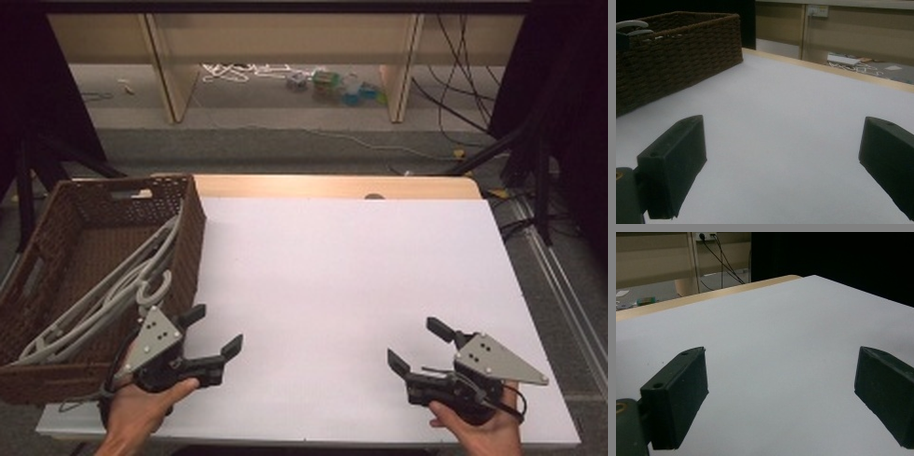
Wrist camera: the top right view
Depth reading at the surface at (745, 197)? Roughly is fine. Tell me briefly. The surface at (745, 197) sits 22 cm from the camera.
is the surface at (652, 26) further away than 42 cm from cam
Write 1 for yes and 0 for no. 1
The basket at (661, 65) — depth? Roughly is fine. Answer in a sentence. The estimated depth of the basket at (661, 65) from the camera is 38 cm.
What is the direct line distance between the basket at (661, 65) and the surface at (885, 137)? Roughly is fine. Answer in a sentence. In the real scene, the basket at (661, 65) and the surface at (885, 137) are separated by 40 cm, point to point.
